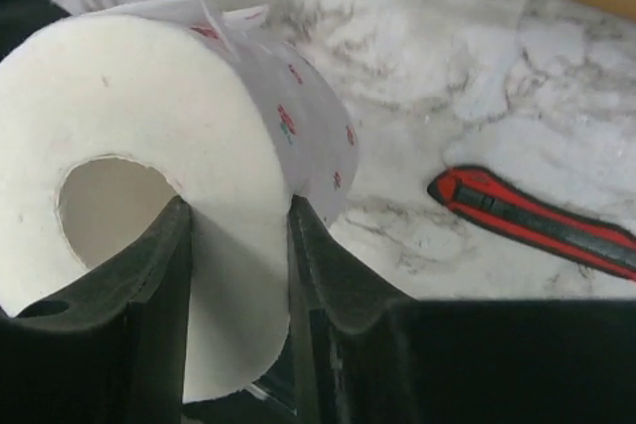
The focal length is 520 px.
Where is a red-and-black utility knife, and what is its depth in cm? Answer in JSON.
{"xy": [470, 192], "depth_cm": 36.6}
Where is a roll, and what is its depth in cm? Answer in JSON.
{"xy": [124, 109], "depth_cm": 13.7}
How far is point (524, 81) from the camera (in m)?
0.371
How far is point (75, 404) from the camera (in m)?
0.055
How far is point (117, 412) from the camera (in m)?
0.063
